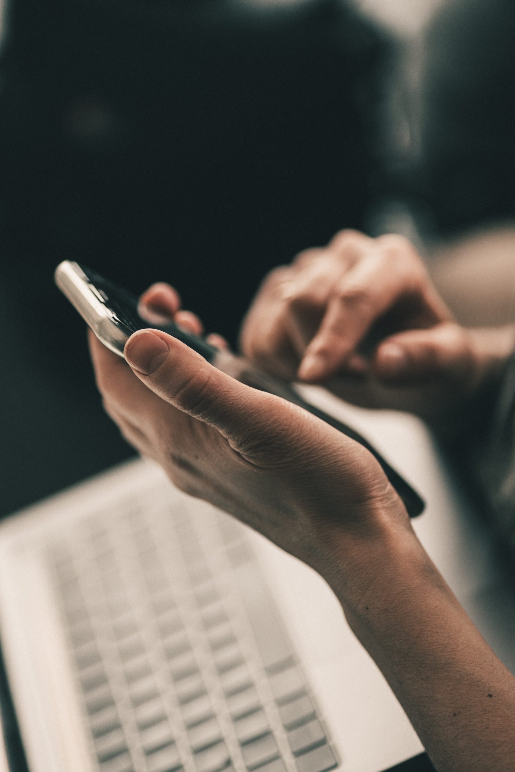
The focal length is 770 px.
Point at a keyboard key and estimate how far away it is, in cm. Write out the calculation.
Pixel: (262, 617)
Edges: (244, 564), (279, 664)
Apparent size = √((279 − 244)² + (664 − 564)²) = 106 px
Physical size ≈ 7.0 cm
Distance = focal length × physical size ÷ apparent size = 770 × 7.0 ÷ 106 = 50.8 cm
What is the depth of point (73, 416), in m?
0.721
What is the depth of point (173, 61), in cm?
70.7
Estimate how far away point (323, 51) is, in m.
0.733
